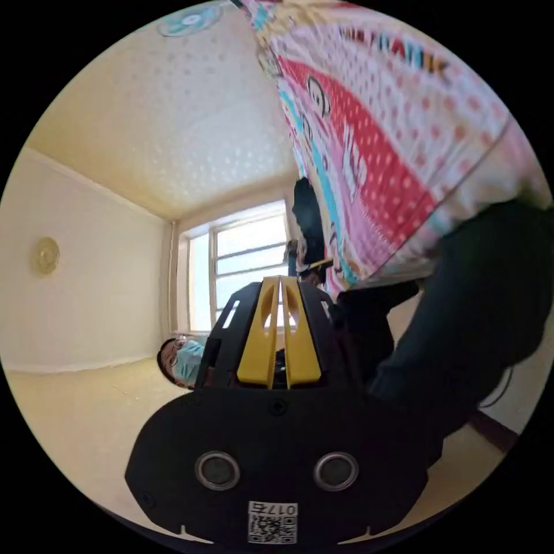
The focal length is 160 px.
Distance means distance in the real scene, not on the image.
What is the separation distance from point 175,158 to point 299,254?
74.25 inches

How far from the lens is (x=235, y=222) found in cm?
248.8

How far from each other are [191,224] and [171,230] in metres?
0.51

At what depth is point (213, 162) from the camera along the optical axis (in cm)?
157.6

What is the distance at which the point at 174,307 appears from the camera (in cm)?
248.4

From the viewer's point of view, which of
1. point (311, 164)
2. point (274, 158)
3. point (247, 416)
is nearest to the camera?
point (247, 416)

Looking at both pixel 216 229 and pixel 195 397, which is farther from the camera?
pixel 216 229

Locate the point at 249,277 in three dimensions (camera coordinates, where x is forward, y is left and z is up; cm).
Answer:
(234.3, 37.0, 8.4)

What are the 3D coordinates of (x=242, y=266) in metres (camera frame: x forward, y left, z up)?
(2.416, 0.498, 0.245)

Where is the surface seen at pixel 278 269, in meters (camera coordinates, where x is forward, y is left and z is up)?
(2.223, -0.050, 0.183)

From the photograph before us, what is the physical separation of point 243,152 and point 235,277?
171.0 centimetres

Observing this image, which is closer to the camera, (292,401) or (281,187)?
(292,401)

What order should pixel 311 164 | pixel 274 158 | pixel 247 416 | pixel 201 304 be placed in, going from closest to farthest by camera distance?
1. pixel 247 416
2. pixel 311 164
3. pixel 274 158
4. pixel 201 304

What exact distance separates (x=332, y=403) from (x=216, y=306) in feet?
8.60

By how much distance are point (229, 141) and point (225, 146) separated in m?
0.09

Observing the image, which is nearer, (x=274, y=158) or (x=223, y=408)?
(x=223, y=408)

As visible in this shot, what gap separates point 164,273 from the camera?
2.54m

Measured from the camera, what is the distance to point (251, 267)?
2366 mm

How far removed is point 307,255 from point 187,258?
2591mm

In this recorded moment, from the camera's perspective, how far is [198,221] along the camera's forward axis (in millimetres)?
2535

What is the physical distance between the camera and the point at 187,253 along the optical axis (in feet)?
9.22

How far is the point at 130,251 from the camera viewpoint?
1.90 meters

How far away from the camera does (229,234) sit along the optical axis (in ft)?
8.48
